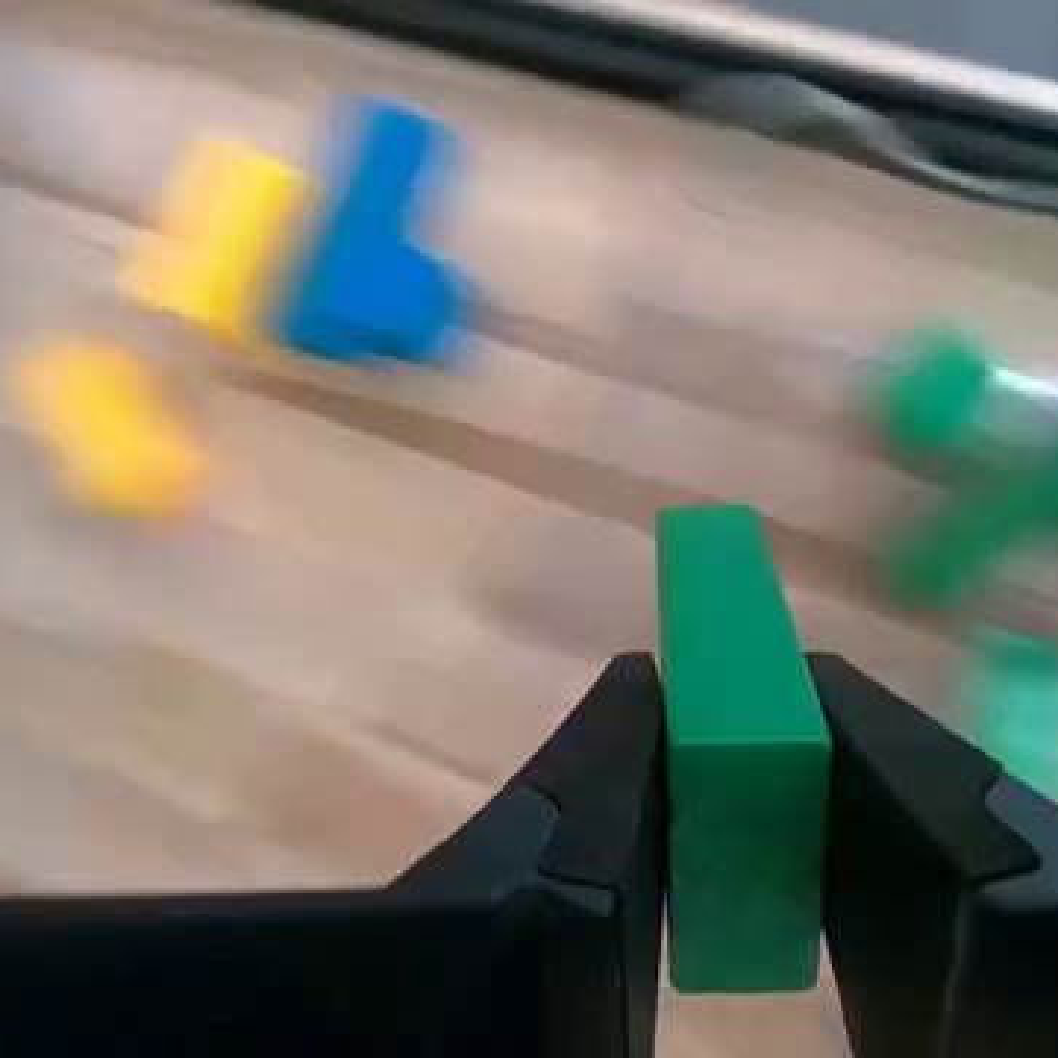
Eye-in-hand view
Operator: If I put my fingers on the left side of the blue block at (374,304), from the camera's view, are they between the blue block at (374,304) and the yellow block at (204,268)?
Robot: yes
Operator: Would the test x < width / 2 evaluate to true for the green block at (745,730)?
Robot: no
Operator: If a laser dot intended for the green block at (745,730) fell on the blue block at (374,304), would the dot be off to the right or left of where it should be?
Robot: left
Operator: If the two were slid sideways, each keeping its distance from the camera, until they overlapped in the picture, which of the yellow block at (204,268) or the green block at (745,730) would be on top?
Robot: the green block
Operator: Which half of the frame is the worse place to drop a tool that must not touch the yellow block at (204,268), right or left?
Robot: left
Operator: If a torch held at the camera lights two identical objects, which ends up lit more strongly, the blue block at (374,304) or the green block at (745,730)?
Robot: the green block
